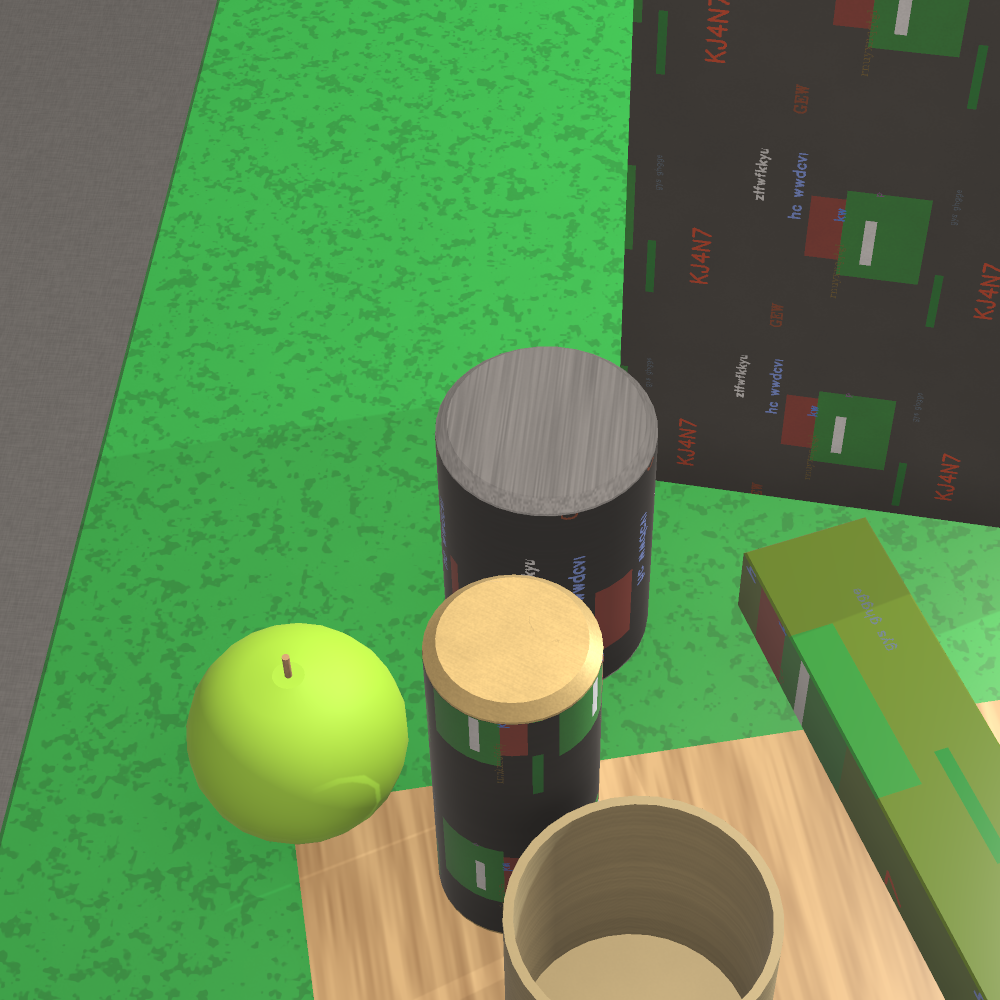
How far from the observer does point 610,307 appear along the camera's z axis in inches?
35.91

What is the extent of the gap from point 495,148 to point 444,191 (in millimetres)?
35

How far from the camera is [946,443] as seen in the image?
804 mm

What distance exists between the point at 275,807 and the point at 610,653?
13.9cm

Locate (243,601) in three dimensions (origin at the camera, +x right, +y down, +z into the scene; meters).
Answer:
(-0.095, 0.038, 0.819)

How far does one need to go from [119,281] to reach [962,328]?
1310 millimetres

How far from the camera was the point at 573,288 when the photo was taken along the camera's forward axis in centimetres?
92.0

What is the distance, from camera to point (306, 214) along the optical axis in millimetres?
951

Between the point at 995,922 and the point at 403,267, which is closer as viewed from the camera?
the point at 995,922

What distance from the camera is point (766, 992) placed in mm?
627

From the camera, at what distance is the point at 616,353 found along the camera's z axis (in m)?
0.896

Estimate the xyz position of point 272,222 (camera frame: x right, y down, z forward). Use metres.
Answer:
(-0.098, -0.120, 0.948)

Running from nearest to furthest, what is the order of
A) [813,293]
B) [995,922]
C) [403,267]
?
[995,922], [813,293], [403,267]

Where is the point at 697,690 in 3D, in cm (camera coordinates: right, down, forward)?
(7.1, 6.8, 79.0)

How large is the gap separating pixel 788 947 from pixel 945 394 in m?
0.205

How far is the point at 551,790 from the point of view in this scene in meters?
0.659

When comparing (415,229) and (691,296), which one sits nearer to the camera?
(691,296)

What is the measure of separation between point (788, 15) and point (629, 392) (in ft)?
0.447

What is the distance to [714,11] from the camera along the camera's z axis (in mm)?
675

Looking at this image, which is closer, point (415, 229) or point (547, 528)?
point (547, 528)

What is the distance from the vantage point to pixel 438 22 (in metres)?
1.032

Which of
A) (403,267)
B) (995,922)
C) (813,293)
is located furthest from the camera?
(403,267)

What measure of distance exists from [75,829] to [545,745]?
204mm
